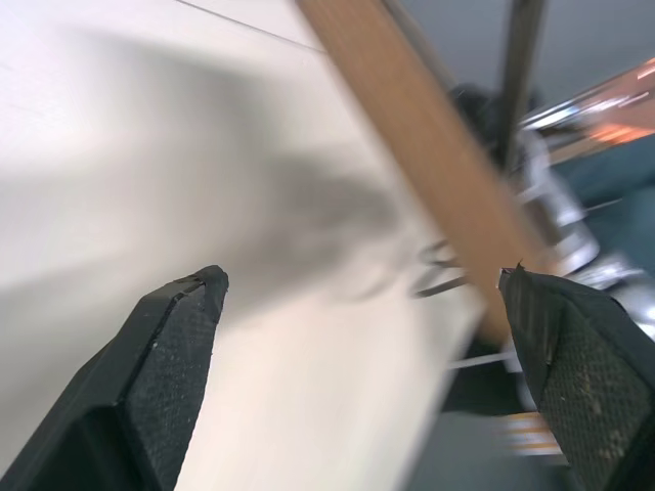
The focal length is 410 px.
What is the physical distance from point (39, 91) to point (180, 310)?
174 millimetres

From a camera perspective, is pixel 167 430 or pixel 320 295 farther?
pixel 320 295

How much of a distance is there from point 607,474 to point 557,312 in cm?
2.7

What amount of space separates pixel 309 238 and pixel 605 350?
0.238 metres

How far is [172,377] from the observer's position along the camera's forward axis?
2.78 inches

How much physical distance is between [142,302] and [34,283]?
0.113 meters

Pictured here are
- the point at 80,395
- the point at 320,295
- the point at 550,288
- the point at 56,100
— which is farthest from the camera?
the point at 320,295

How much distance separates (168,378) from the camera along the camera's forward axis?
6.9cm

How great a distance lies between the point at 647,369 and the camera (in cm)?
5.8

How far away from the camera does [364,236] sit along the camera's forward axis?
349 millimetres

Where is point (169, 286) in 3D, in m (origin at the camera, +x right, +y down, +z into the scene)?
(-0.032, 0.008, 0.082)

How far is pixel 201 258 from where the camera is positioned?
0.218m

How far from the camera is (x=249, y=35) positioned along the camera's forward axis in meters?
0.328

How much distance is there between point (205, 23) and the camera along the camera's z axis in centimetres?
29.2

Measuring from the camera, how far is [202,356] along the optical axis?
0.087m

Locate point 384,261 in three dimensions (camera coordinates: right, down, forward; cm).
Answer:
(5.0, 1.3, 35.7)

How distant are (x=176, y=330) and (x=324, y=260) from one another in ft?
0.744

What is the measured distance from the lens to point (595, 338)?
0.066 m

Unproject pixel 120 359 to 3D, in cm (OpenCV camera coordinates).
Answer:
(-3.2, 1.7, 6.1)

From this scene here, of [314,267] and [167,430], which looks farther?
[314,267]

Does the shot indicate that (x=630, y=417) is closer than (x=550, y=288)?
Yes

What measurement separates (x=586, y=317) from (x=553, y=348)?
0.011 metres

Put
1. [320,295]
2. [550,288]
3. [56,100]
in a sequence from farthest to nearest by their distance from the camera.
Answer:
[320,295], [56,100], [550,288]
